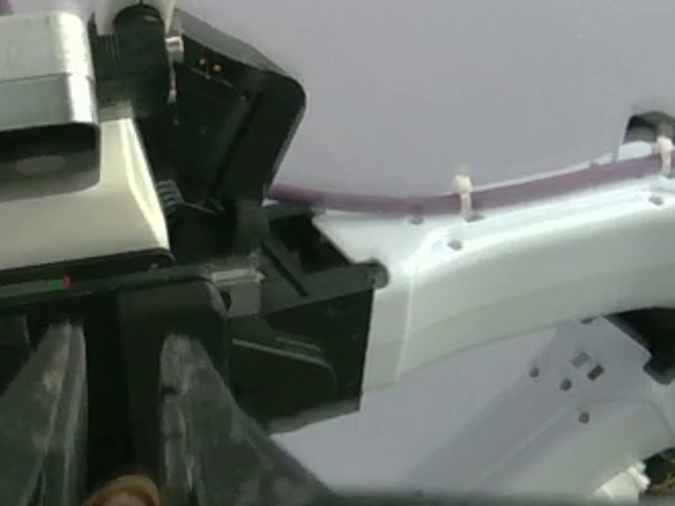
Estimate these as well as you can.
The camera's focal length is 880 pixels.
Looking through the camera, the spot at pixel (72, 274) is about 185 mm away.
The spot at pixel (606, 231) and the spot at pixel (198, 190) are 175 mm apart.
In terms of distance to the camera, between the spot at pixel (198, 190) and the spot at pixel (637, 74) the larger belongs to the spot at pixel (637, 74).
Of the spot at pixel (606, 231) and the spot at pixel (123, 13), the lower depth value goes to the spot at pixel (123, 13).
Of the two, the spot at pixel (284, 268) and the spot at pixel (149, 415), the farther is the spot at pixel (284, 268).
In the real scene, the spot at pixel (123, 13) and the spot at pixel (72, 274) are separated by 57 mm, point to point.
